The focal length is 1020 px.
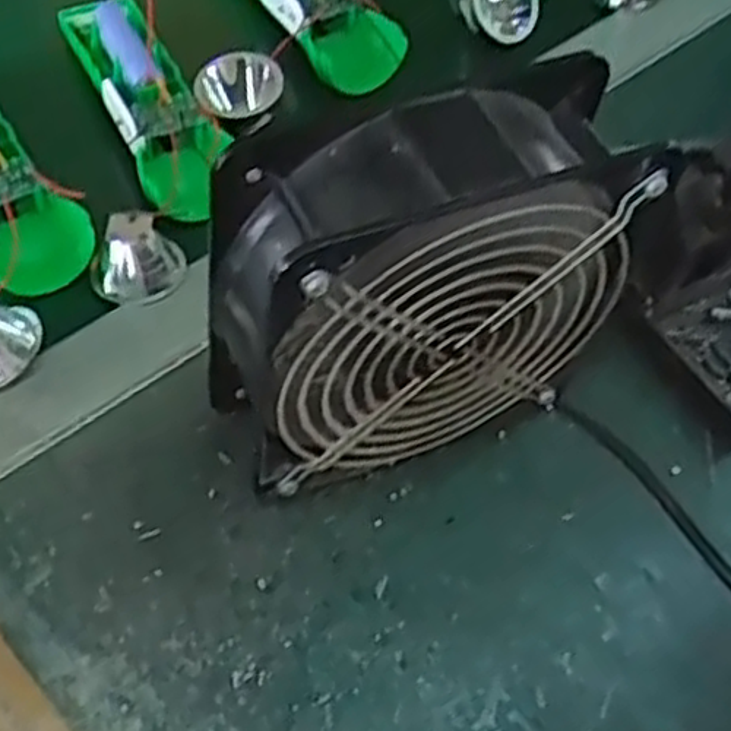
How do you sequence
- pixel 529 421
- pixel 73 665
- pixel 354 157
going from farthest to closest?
pixel 529 421 > pixel 73 665 > pixel 354 157

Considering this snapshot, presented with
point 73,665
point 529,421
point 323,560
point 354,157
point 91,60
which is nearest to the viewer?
point 354,157

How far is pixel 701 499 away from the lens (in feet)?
1.38

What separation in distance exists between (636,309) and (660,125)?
0.383 ft

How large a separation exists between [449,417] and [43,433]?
6.40 inches

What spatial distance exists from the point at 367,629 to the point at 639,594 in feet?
0.35

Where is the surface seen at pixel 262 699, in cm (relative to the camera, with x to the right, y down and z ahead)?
(-3.7, 12.1, 35.7)

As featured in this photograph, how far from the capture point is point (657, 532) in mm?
413

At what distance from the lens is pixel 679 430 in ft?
1.44

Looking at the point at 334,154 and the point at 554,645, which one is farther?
the point at 554,645

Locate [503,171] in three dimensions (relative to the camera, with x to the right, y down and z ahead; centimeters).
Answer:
(4.0, -5.6, 30.9)

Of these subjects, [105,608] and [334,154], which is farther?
[105,608]

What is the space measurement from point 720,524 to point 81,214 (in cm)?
29.8

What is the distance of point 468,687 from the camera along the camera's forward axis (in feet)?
1.22

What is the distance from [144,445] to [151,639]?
0.08m

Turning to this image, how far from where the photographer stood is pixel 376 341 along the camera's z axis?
0.34 m

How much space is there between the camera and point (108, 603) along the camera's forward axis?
1.210ft

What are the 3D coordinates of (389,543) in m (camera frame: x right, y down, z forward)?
(0.010, 0.071, 0.399)

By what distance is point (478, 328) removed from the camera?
14.01 inches

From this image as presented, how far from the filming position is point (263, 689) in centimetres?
35.9

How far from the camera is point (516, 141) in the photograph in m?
0.32

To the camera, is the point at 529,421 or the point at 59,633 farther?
the point at 529,421

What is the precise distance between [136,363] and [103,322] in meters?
0.03
